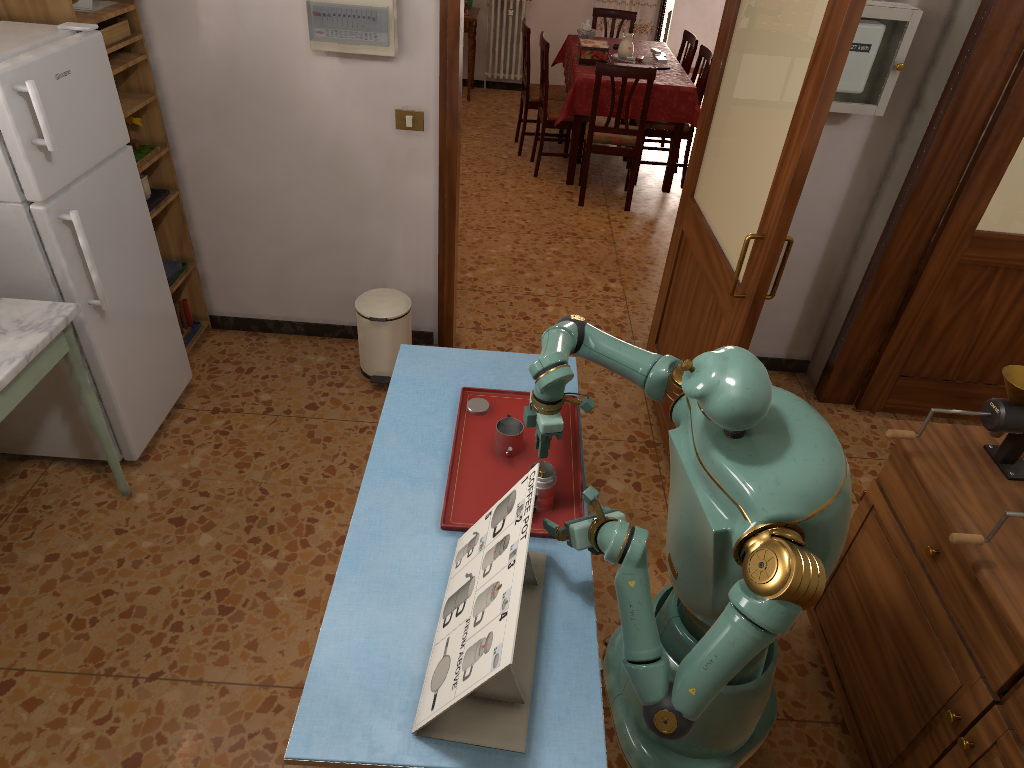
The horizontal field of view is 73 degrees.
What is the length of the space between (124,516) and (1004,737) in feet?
8.643

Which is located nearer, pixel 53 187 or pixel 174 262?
pixel 53 187

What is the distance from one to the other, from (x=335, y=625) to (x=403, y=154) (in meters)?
2.140

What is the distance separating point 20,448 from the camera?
8.585 ft

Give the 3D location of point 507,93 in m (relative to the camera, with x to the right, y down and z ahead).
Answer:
(-0.047, -3.057, 7.242)

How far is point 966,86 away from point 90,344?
316.8cm

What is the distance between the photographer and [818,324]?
334.7 cm

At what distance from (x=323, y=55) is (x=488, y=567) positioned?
2.256 meters

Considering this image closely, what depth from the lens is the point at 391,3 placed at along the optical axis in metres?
2.493

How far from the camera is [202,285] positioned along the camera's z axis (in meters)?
3.318

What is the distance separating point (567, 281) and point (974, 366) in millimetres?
2088

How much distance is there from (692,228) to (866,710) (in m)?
1.752

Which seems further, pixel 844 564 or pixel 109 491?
pixel 109 491

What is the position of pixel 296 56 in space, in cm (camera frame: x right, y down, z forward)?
(-83.9, -127.6, 268.1)

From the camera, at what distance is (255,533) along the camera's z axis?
97.02 inches

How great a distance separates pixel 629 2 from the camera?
671.5 cm

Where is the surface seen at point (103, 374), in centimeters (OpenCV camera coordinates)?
(-141.8, -3.3, 238.9)

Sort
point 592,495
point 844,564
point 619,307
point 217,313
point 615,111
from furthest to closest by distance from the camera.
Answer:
point 615,111 > point 619,307 > point 217,313 > point 844,564 > point 592,495

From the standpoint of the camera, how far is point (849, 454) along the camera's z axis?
3.035 meters

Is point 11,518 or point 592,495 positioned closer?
point 592,495

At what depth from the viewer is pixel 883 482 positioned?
1.856m

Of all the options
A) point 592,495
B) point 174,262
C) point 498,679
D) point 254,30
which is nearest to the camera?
point 498,679

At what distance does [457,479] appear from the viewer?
1.631m
